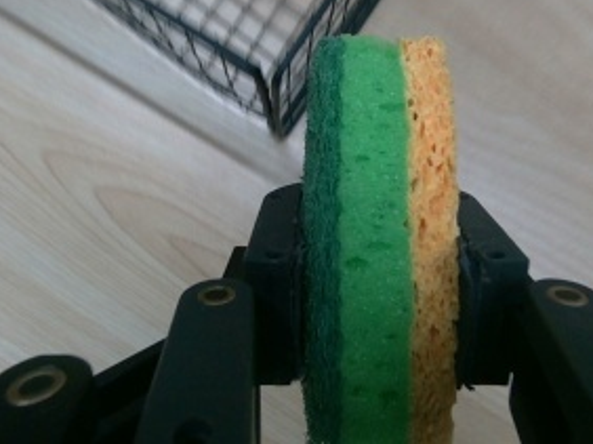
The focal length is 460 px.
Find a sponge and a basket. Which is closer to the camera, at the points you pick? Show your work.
Sponge: pixel (379, 167), depth ≈ 7.5 cm
Basket: pixel (234, 3), depth ≈ 20.9 cm
Compare the depths: 7.5 < 20.9
Closer: sponge
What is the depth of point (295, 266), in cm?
7.8
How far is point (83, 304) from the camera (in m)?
0.19
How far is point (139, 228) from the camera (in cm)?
19.5
